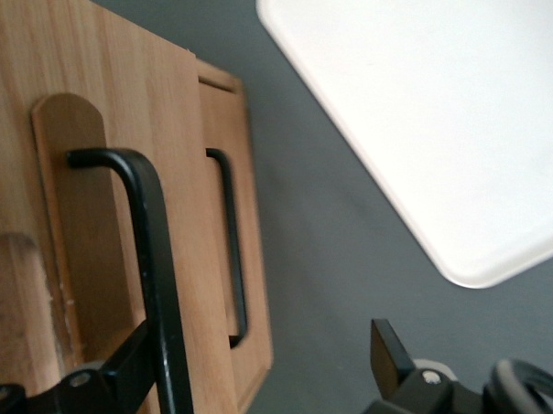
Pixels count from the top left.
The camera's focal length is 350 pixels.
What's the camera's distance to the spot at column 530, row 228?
approx. 12.9 inches
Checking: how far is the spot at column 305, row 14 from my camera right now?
approx. 14.2 inches
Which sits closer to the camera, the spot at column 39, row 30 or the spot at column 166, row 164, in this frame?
the spot at column 39, row 30
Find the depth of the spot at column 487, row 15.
approx. 12.3 inches
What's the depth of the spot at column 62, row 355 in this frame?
approx. 5.3 inches
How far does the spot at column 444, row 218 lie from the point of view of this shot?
approx. 13.8 inches
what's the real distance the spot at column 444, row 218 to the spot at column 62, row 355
approx. 13.1 inches
